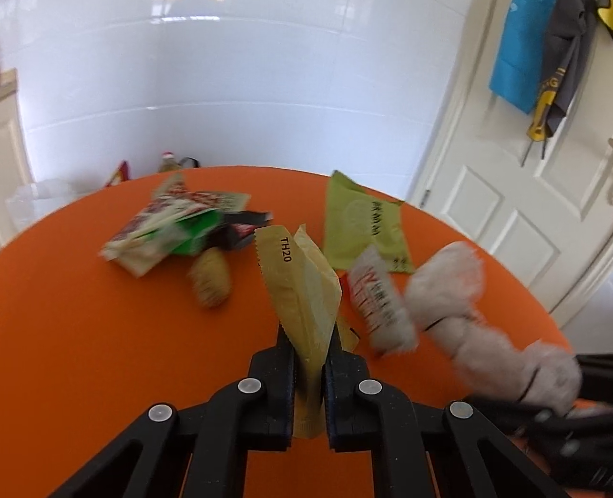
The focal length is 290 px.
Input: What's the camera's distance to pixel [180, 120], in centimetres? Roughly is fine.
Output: Approx. 74 centimetres
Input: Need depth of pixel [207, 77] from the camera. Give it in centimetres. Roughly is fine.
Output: Approx. 67 centimetres
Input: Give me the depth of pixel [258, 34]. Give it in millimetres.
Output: Approx. 611 millimetres
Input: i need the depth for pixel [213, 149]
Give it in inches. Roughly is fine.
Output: Approx. 33 inches
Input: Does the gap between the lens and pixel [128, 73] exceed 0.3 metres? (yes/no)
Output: Yes
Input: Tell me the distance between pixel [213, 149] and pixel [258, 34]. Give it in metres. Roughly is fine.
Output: Approx. 0.38 metres
